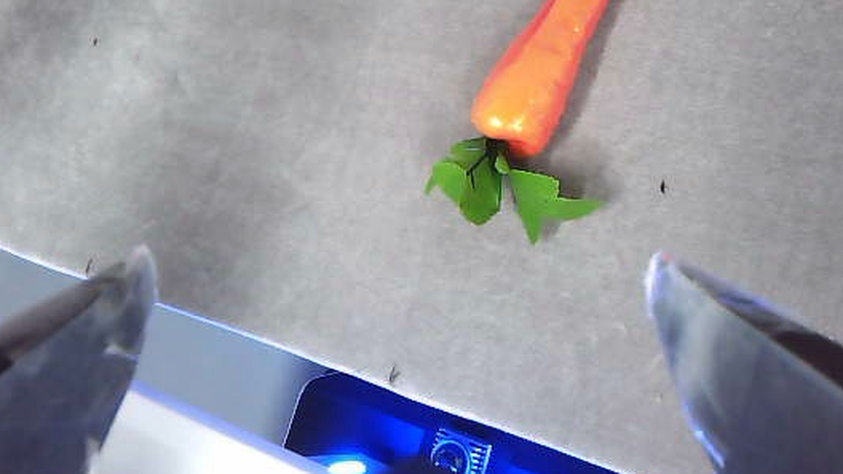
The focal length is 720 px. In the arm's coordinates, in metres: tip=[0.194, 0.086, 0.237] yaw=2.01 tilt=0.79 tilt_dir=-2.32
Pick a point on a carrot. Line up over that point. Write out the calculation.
Carrot: pixel (554, 42)
Spot straight below the gripper: (575, 353)
Offset right in the picture ≈ 0.005 m, ignoring height (the point only appears left of the landing spot because of the viewpoint)
Offset up in the picture ≈ 0.145 m
Picture right, in the arm's axes = (cos(yaw), sin(yaw)) = (cos(2.01), sin(2.01)) = (-0.425, 0.905)
Picture up, in the arm's axes = (-sin(yaw), cos(yaw)) = (-0.905, -0.425)
Move = offset right · picture right + offset up · picture up = 0.005 · (-0.425, 0.905) + 0.145 · (-0.905, -0.425) = (-0.133, -0.057) m
Goal = tip + move = (0.194, 0.086) + (-0.133, -0.057) = (0.061, 0.029) m
Distance to move = √((-0.133)² + (-0.057)²) = 0.145 m
Lined up before moving (within 0.02 m)? 0.145 ≥ 0.02, so no
